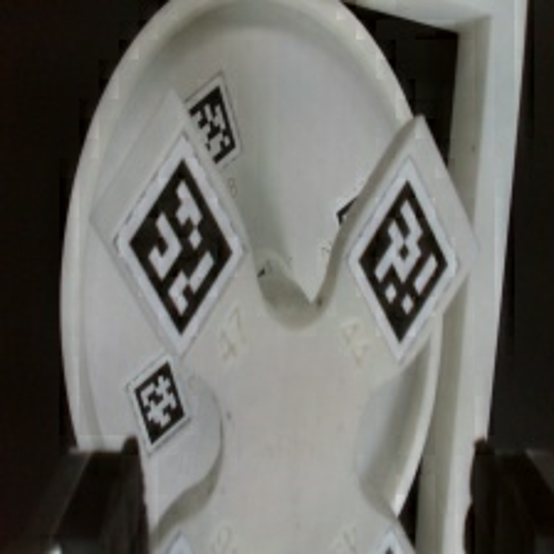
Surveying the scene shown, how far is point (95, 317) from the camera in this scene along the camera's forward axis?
205 millimetres

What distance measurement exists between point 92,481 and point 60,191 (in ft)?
0.526

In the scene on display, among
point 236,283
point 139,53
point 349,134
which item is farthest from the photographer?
point 349,134

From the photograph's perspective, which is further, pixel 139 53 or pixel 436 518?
pixel 436 518

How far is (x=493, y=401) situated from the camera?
0.245 meters

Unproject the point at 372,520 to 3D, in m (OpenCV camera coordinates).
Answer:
(0.027, 0.041, 0.116)

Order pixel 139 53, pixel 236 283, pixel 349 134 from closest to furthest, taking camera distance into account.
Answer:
pixel 236 283 → pixel 139 53 → pixel 349 134

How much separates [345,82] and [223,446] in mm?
142

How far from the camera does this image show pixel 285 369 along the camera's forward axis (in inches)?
4.29

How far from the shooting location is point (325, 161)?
21.6cm

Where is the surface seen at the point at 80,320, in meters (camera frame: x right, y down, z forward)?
(-0.102, 0.014, 0.199)

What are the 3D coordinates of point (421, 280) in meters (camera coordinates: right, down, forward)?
(0.041, 0.001, 0.113)

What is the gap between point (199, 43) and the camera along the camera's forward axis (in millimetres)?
202

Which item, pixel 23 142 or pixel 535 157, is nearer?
pixel 23 142

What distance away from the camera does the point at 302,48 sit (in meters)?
0.207

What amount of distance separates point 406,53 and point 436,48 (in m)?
0.018

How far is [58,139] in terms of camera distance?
20.1 cm

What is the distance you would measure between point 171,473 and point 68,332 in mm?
68

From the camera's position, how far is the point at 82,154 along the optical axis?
0.185 m

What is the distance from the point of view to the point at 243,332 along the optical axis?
4.20 inches

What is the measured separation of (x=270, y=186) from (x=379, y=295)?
11.2 cm

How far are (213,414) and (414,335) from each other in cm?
13.4

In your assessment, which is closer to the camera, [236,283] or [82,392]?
[236,283]
